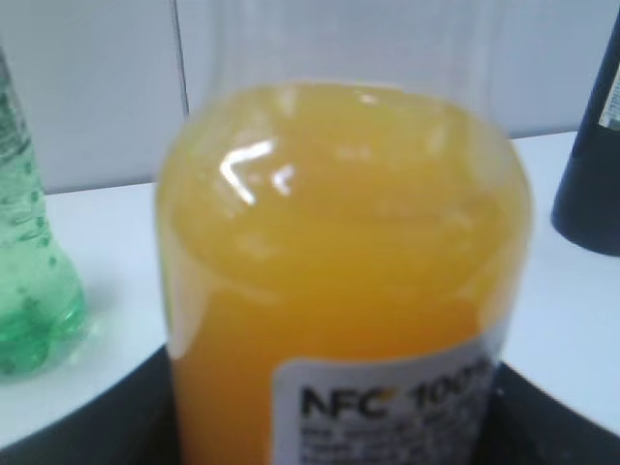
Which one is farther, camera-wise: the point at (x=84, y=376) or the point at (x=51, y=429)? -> point at (x=84, y=376)
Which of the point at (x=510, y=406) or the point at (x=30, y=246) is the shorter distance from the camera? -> point at (x=510, y=406)
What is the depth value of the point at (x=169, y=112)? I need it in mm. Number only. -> 325
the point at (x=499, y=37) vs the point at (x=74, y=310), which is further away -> point at (x=499, y=37)
